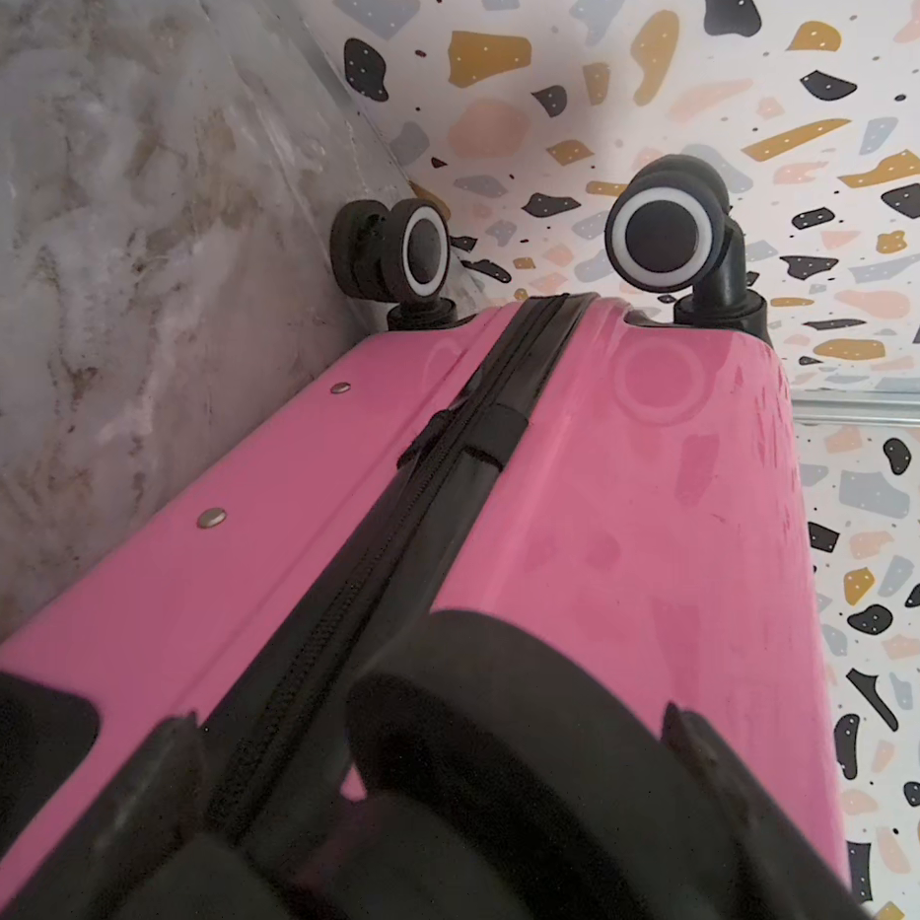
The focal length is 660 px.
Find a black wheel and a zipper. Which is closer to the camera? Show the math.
Black wheel: pixel (666, 233), depth ≈ 28.7 cm
Zipper: pixel (481, 426), depth ≈ 22.7 cm
Compare the depths: 22.7 < 28.7
Closer: zipper
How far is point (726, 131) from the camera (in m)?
0.397
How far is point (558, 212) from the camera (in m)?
0.498
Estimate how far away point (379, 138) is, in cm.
42.8
